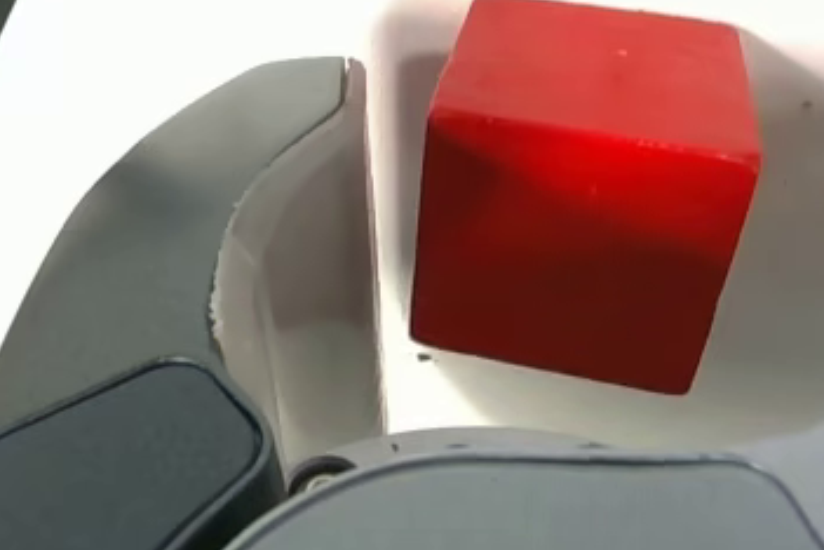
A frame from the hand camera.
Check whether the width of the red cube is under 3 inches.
Yes
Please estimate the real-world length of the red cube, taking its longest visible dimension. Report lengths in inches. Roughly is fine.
2 inches
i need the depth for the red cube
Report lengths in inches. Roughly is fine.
4 inches
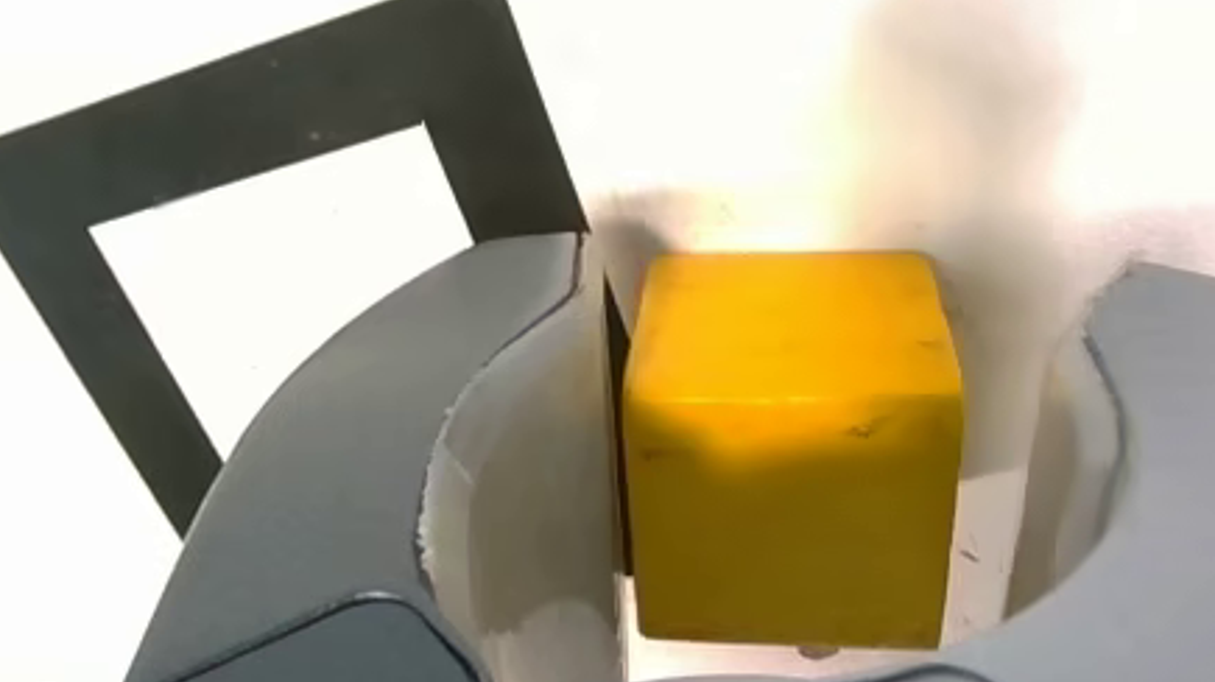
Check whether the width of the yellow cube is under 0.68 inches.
No
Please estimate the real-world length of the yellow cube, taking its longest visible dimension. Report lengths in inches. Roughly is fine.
2 inches
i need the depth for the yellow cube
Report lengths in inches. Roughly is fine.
5 inches
